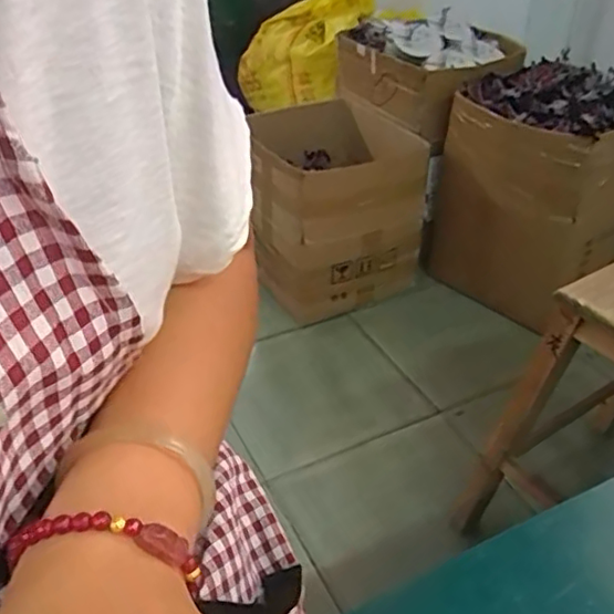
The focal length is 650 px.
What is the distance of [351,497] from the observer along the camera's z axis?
3.768 feet

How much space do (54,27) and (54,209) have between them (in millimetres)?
54

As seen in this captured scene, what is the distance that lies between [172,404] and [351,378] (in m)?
1.186

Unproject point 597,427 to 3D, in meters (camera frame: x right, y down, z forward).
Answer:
(0.598, 0.248, 1.306)

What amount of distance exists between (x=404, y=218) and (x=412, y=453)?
1.945 ft

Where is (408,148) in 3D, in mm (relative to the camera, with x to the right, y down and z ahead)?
(247, -381, 1588)

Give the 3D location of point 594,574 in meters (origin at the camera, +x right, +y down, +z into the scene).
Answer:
(0.121, 0.113, 0.265)

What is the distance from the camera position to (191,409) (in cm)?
27.7

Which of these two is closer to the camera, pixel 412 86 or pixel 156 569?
pixel 156 569

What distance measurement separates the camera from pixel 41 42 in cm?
20.1

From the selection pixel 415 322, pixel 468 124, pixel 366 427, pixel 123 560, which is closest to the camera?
pixel 123 560

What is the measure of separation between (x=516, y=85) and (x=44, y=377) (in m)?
1.533

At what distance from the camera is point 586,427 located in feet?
4.315

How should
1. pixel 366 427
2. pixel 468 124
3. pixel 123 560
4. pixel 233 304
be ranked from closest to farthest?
pixel 123 560 → pixel 233 304 → pixel 366 427 → pixel 468 124

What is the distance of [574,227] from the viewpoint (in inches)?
53.88

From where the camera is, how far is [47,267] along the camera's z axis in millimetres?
211

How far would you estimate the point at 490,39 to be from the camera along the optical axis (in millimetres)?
1696

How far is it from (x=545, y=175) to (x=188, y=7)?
1237 mm

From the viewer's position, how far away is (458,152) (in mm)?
1521

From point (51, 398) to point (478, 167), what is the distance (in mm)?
1376

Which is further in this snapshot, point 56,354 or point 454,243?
point 454,243

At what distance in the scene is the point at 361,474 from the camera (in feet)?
3.985

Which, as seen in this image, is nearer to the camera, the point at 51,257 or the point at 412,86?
the point at 51,257
